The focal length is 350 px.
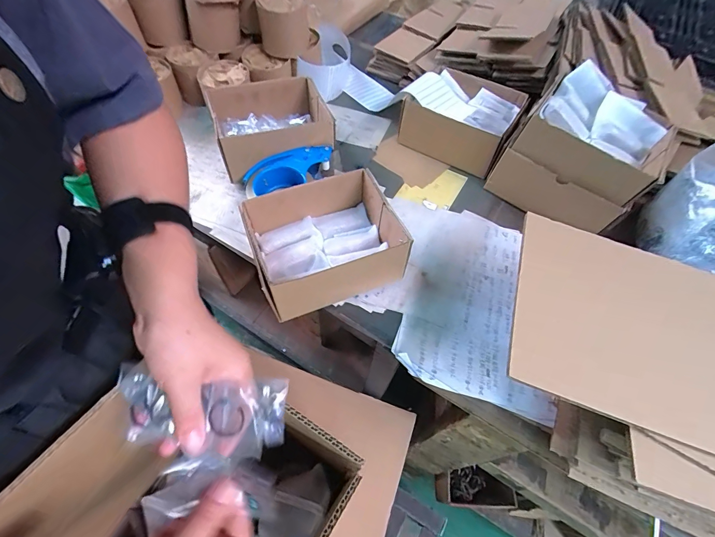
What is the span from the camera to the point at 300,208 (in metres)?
0.503

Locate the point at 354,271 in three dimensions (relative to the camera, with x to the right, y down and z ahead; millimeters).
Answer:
(-3, 4, 426)

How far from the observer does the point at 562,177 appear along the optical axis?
523 mm

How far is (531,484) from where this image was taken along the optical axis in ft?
1.866

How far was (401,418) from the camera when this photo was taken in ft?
2.083

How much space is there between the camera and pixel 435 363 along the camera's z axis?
0.446m

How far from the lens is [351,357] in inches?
33.56

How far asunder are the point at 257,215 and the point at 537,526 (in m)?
0.944

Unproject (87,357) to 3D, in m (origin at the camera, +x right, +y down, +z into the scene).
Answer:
(-0.258, 0.085, 0.334)

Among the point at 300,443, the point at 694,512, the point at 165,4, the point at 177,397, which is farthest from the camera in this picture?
the point at 165,4

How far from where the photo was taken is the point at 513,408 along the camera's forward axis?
42.4 centimetres

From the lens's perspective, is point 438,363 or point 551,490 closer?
point 438,363

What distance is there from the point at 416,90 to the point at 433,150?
0.148 meters

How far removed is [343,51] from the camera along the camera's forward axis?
0.789 metres

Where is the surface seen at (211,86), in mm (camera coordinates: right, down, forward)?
(-264, -330, 631)

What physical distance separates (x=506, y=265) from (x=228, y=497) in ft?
1.515

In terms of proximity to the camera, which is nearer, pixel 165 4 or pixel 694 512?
pixel 694 512

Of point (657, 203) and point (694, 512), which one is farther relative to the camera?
point (657, 203)

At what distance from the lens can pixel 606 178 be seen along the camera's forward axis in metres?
0.489

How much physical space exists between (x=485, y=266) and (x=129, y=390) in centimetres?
46.3

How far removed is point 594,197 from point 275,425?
1.731 ft

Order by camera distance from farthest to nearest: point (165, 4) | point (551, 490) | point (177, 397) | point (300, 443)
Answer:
point (165, 4) > point (551, 490) > point (300, 443) > point (177, 397)

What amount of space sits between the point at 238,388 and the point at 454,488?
28.84 inches
